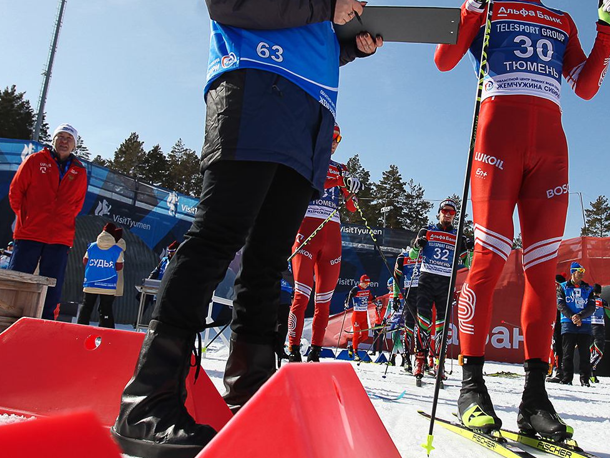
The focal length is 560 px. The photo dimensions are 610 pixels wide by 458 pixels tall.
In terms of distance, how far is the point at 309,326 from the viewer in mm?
16301

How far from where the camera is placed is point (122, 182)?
58.1 feet

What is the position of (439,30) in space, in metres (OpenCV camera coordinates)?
(0.47, -0.69, 1.88)

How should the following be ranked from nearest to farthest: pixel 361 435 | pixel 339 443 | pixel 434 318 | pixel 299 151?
pixel 339 443 → pixel 361 435 → pixel 299 151 → pixel 434 318

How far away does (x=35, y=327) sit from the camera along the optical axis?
200 centimetres

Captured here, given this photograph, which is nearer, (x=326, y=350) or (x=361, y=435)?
(x=361, y=435)

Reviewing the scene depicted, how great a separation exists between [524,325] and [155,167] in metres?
54.9

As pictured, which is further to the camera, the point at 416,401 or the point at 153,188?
the point at 153,188

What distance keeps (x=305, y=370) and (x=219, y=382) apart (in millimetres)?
2789

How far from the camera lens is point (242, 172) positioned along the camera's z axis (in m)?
1.72

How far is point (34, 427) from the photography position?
0.43 metres

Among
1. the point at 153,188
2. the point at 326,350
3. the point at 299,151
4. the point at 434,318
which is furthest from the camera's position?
the point at 153,188

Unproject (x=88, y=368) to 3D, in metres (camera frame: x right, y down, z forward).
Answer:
(-0.69, 0.44, 1.91)

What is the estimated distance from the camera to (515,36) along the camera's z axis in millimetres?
2738

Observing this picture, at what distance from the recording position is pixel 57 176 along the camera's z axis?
184 inches

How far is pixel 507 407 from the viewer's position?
3983 mm

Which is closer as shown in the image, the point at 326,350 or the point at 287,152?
the point at 287,152

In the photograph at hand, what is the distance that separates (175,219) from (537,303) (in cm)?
1656

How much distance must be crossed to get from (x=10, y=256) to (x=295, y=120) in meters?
3.71

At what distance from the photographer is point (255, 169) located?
67.9 inches

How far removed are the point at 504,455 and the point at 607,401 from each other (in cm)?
415

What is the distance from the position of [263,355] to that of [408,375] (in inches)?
248

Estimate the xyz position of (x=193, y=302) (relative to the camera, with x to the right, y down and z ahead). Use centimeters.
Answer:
(-32, 21, 168)
